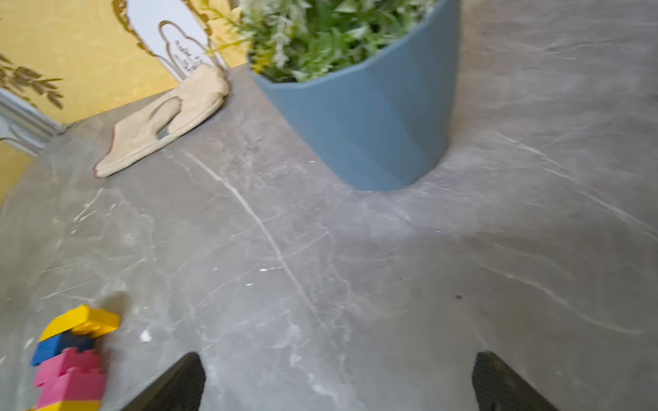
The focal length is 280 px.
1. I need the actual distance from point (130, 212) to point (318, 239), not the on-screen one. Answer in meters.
They're about 0.304 m apart.
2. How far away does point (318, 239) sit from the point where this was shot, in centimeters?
It's 24.6 cm away.
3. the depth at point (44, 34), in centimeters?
Approximately 50.8 cm.
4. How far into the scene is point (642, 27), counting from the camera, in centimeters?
Close to 22.3 cm.
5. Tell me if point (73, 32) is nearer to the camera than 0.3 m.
Nope
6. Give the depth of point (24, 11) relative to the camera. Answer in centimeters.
Around 48.0 cm.
